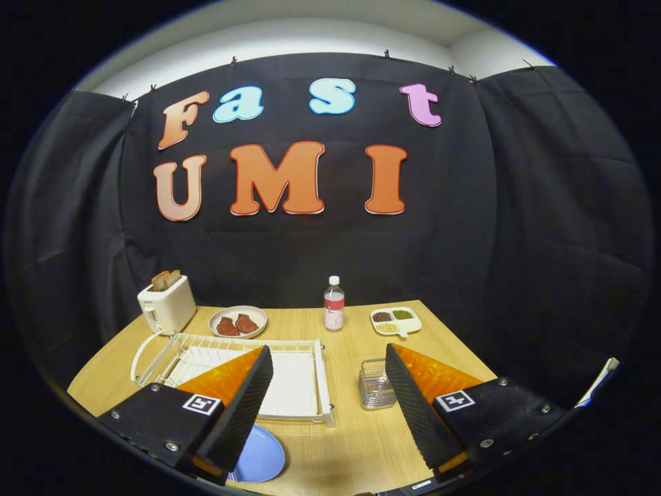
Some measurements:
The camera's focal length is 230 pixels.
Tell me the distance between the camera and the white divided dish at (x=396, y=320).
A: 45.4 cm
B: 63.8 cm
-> B: 63.8 cm
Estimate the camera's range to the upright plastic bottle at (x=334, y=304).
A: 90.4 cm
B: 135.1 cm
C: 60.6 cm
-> C: 60.6 cm
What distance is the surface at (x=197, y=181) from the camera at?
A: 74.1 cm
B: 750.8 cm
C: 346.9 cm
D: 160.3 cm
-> A: 74.1 cm
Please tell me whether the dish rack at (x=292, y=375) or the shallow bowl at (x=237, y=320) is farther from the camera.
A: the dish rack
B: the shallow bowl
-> B: the shallow bowl
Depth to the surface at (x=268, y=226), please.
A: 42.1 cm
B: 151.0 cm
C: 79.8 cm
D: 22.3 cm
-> C: 79.8 cm
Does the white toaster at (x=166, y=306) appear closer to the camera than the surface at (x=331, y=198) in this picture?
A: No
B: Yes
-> B: Yes
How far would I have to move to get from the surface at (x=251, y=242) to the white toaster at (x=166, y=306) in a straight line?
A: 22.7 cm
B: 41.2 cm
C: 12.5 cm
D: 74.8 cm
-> B: 41.2 cm
